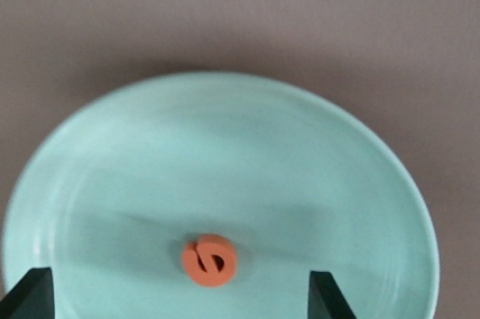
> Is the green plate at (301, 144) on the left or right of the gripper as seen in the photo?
right
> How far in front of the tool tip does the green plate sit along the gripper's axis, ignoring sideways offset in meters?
0.038 meters
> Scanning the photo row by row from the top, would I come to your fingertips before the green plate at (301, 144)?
no
